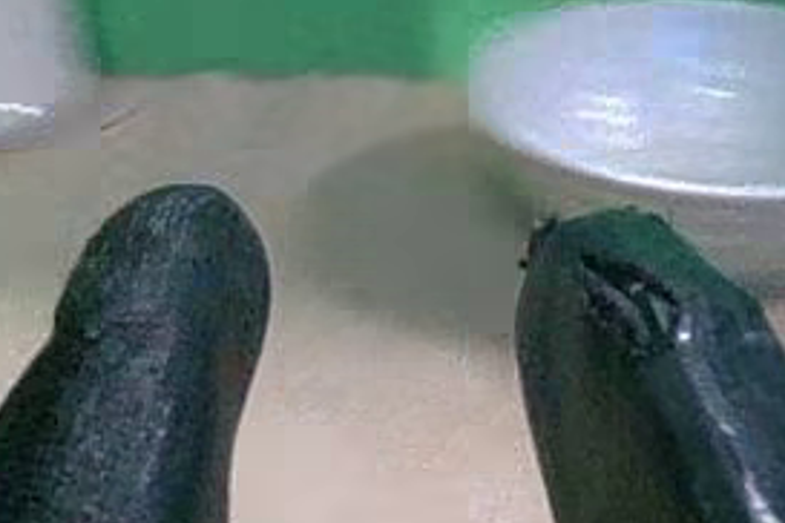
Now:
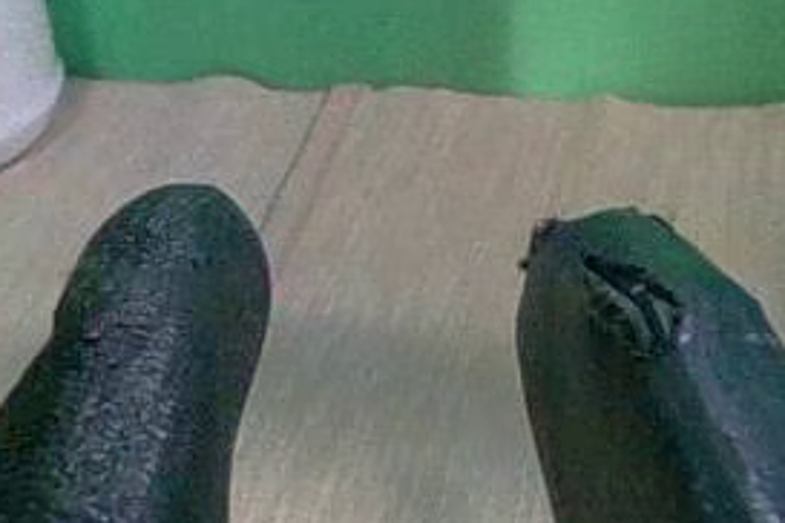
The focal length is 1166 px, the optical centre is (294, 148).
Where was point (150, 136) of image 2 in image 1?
[154, 112]
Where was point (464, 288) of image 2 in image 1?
[386, 213]
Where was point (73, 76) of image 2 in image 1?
[94, 70]
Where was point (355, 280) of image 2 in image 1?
[304, 208]
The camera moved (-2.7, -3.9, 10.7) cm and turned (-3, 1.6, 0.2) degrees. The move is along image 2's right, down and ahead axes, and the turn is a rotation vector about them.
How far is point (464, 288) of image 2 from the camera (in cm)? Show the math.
Same point in image 1: (386, 213)
Lens distortion: small
Without the rotation = (386, 213) rotated by (3, -1.6, -0.2) degrees = (353, 152)
Parallax in y = 152 − 288 = -136 px
Pixels from centre = 152 − 148 = 4 px
Depth = (focal length × move down − pixels from centre × move ahead) / parallax = (1166 × (-3.9) − 4 × 10.7) / (-136) = (-4547.4 − 42.8) / (-136) = -4590.2 / (-136) = 33.8 cm
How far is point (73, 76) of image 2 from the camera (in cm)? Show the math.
Same point in image 1: (94, 70)
Lens distortion: small
Without the rotation = (94, 70) rotated by (3, -1.6, -0.2) degrees = (59, 9)
Parallax in y = 9 − 76 = -67 px
Pixels from centre = 9 − 148 = -139 px
Depth = (focal length × move down − pixels from centre × move ahead) / parallax = (1166 × (-3.9) − (-139) × 10.7) / (-67) = (-4547.4 − (-1487.3)) / (-67) = -3060.1 / (-67) = 45.7 cm
